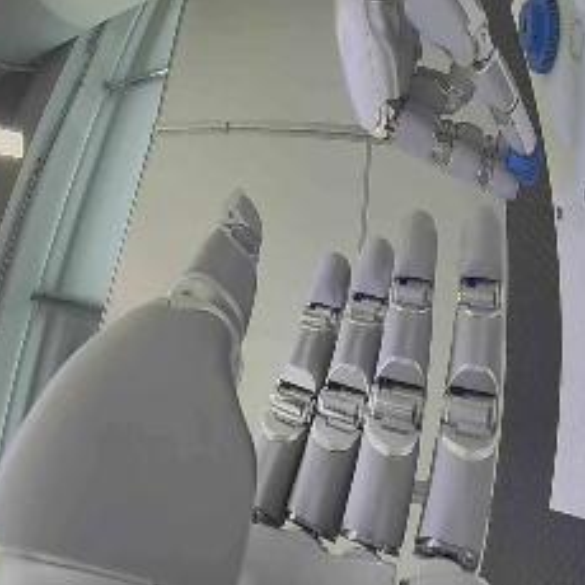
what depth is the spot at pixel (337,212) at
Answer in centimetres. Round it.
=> 111 centimetres.
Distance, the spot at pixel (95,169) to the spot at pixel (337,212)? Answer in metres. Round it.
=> 1.49 metres.
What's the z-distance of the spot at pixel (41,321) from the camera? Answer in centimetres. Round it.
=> 161 centimetres.
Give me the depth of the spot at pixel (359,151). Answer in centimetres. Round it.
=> 114 centimetres.
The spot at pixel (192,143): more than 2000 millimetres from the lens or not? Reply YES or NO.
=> NO.
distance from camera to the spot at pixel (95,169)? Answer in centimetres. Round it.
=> 176 centimetres.
